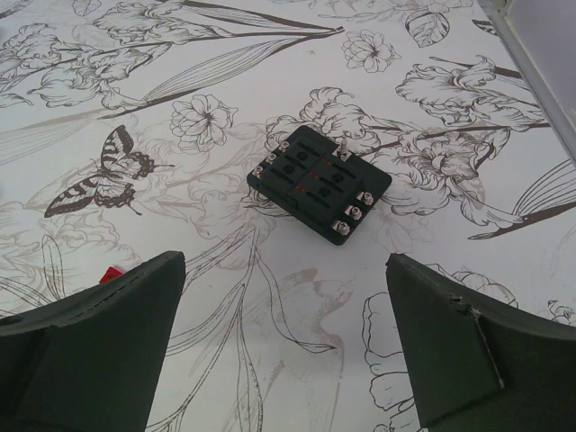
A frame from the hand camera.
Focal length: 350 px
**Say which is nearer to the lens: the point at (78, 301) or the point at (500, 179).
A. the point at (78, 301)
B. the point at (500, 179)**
A.

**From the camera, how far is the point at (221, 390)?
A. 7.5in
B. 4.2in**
A.

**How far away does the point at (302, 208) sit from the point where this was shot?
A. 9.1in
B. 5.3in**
A.

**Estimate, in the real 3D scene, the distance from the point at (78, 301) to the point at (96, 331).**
0.5in

